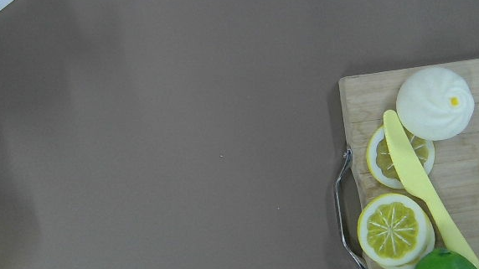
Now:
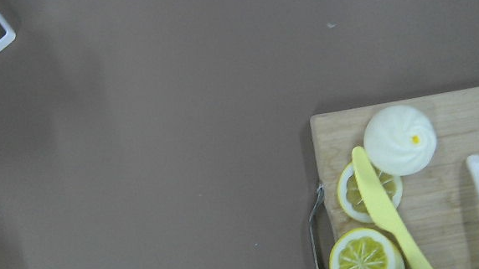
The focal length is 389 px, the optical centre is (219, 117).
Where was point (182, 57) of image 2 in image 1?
[206, 12]
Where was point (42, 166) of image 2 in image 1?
[56, 123]
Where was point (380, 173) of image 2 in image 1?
[412, 137]
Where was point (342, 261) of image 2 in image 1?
[370, 227]
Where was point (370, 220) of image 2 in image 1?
[401, 186]
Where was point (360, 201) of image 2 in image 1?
[391, 166]
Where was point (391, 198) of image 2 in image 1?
[423, 164]
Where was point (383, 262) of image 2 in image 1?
[414, 229]
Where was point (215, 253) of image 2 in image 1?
[236, 218]
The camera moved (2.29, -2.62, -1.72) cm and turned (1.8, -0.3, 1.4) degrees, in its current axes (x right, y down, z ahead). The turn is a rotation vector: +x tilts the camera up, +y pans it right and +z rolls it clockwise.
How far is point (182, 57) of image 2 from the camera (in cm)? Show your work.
Same point in image 1: (206, 12)
Lens distortion: small
Without the rotation = (206, 12) rotated by (-1.8, 0.3, -1.4) degrees = (206, 25)
Disparity in y = 25 - 57 = -32 px
Pixels from centre = 25 - 117 = -92 px
Depth = (focal length * move down - pixels from centre * move ahead) / disparity = (389 * (-2.62) - (-92) * (-1.72)) / (-32) = (-1019.18 - 158.24) / (-32) = -1177.42 / (-32) = 36.8 cm
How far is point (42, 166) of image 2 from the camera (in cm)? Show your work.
Same point in image 1: (56, 123)
Lens distortion: small
Without the rotation = (56, 123) rotated by (-1.8, 0.3, -1.4) degrees = (59, 139)
Disparity in y = 139 - 166 = -27 px
Pixels from centre = 139 - 117 = 22 px
Depth = (focal length * move down - pixels from centre * move ahead) / disparity = (389 * (-2.62) - 22 * (-1.72)) / (-27) = (-1019.18 - (-37.84)) / (-27) = -981.34 / (-27) = 36.3 cm
